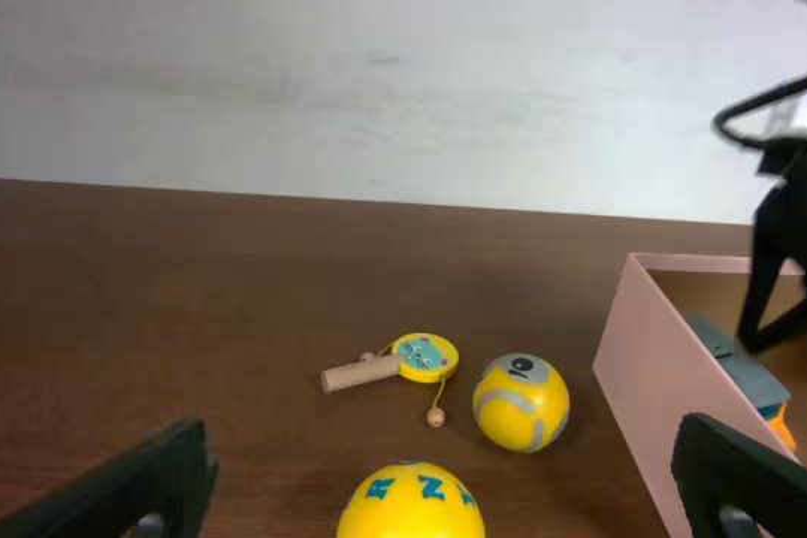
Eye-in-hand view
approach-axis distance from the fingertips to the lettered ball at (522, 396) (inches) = 5.6
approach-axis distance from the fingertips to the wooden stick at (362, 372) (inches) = 7.7
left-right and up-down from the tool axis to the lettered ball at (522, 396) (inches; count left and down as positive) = (-1.7, 4.4)
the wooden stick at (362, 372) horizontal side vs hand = left
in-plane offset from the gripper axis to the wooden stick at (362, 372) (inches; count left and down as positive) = (2.3, 5.4)
